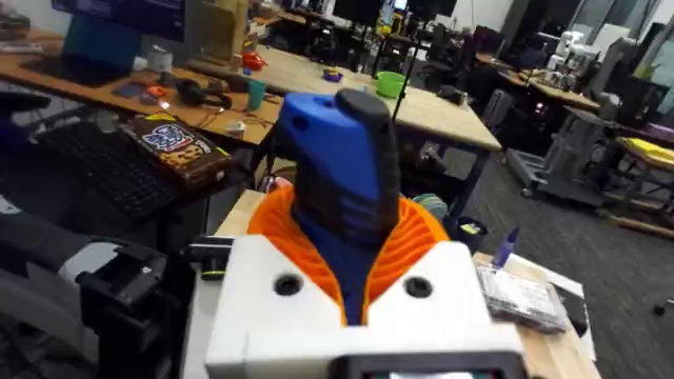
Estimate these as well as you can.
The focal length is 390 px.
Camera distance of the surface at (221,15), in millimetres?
Looks like 2183 mm.
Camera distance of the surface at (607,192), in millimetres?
Looks like 3683 mm.
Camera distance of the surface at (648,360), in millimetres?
Looks like 1998 mm.
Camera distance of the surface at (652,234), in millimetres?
Looks like 3508 mm.
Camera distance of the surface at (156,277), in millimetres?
Looks like 390 mm.
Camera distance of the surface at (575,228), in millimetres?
Looks like 3186 mm.
